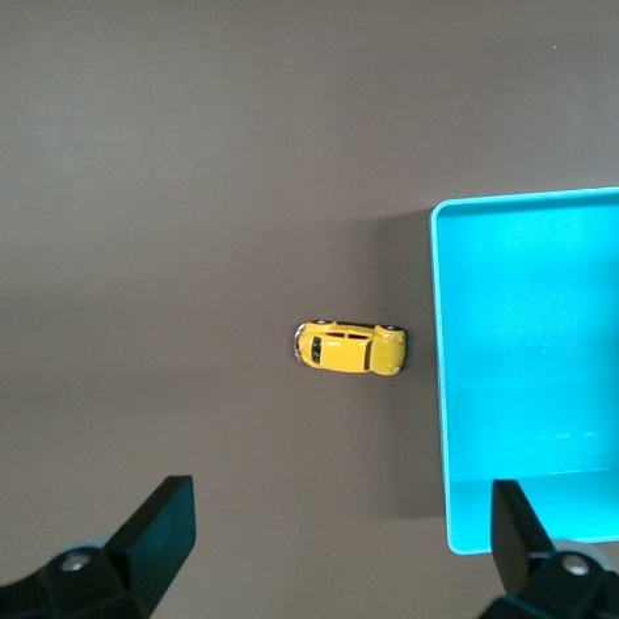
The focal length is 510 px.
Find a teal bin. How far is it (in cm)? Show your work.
Position in the image: (582, 298)
Opposite edges: (583, 191), (601, 540)
Apparent size = √((601 − 583)² + (540 − 191)²) = 349 px
Physical size ≈ 32.9 cm
Depth = focal length × physical size ÷ apparent size = 510 × 32.9 ÷ 349 = 48.1 cm
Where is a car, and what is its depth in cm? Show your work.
Position in the image: (341, 346)
Opposite edges: (294, 343), (404, 351)
Apparent size = √((404 − 294)² + (351 − 343)²) = 110 px
Physical size ≈ 10.8 cm
Depth = focal length × physical size ÷ apparent size = 510 × 10.8 ÷ 110 = 50.1 cm
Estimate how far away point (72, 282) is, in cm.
49.7
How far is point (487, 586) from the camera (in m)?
0.58
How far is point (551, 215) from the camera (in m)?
0.49
